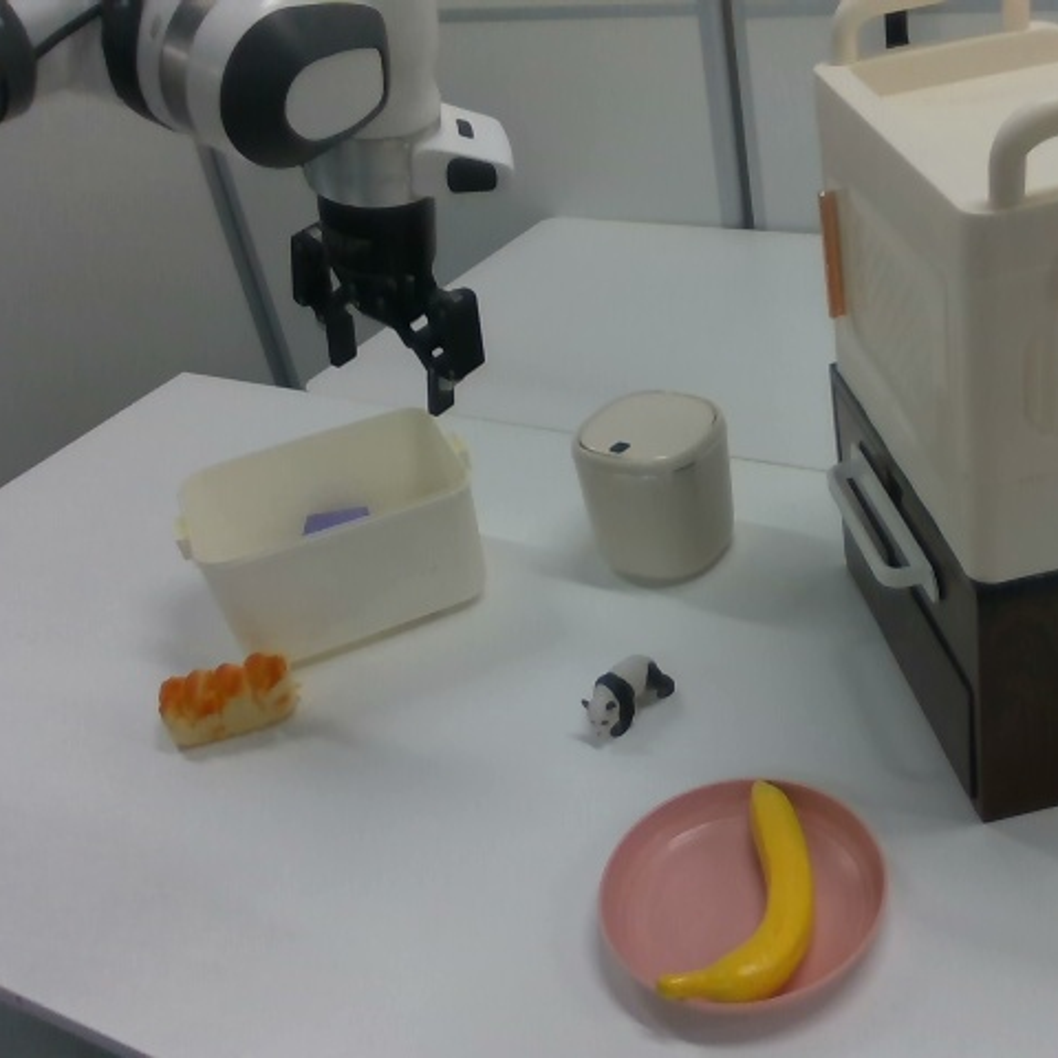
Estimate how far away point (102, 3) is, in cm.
71.9
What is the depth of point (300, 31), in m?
0.703
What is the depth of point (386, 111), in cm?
79.8
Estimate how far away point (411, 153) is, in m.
0.821
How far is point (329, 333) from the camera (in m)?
0.970
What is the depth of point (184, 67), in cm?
70.0
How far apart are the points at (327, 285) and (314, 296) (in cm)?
1.4
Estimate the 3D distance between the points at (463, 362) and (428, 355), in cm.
2.5
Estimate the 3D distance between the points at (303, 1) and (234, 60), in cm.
5.3
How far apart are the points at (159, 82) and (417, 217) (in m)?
0.187
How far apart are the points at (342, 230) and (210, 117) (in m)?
0.155
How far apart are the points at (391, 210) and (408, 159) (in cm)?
4.5
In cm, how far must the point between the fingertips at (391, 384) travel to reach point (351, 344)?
4.5
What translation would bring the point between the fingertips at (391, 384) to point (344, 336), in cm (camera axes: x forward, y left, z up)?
0.0, 3.4, 3.6
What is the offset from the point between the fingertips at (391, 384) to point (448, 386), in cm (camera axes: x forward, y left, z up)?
-3.8, -4.9, -0.6
